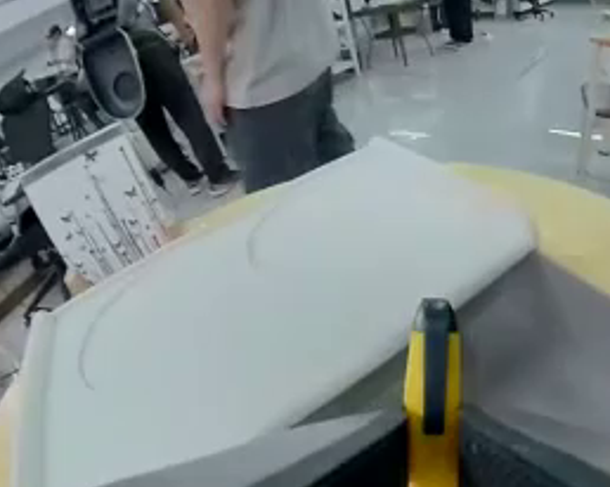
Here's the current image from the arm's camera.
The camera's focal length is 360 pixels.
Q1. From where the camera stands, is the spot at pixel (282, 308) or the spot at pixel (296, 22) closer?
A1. the spot at pixel (282, 308)

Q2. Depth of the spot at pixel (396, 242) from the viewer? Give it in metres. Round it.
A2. 0.16m

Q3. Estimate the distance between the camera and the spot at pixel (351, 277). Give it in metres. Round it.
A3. 0.16m

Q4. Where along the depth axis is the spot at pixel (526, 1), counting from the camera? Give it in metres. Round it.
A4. 4.06m

